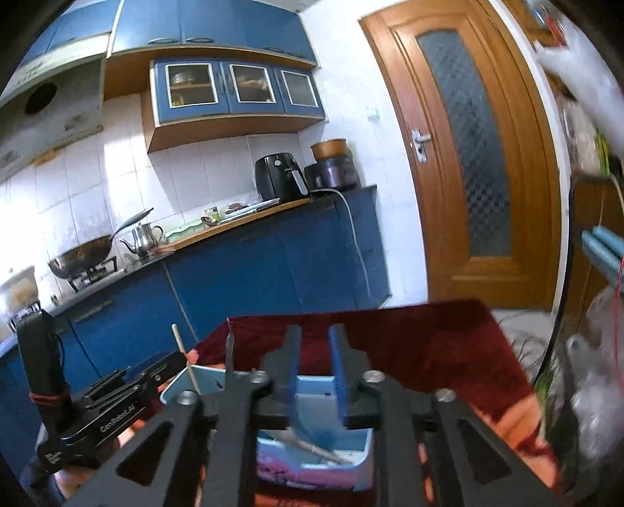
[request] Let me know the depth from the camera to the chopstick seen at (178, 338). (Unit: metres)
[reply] About 0.221 m from the camera.
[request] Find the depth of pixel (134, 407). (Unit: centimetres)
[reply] Close to 10.9 cm.
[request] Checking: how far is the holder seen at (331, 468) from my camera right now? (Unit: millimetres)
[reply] Roughly 125 mm.
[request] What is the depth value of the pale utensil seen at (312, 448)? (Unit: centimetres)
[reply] I'd estimate 14.9 cm.
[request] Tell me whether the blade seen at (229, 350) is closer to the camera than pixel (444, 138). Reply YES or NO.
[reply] YES
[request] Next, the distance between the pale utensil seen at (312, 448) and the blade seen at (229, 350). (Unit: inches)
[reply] About 4.2 in, straight-line.
